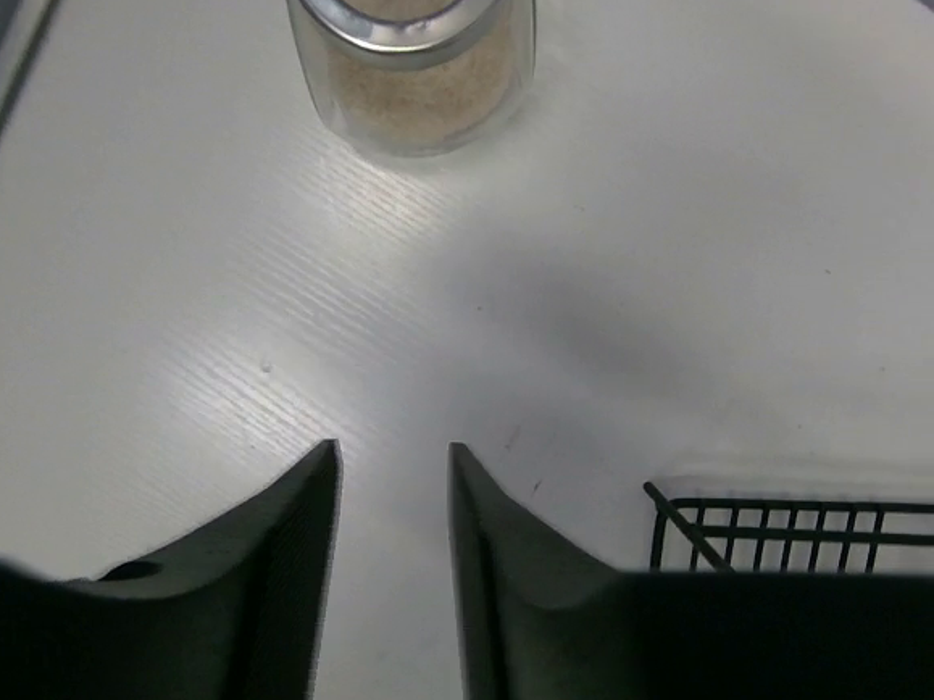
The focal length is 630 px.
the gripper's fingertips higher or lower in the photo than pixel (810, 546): higher
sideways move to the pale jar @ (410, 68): 0.3 cm to the right
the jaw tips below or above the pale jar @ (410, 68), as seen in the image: below
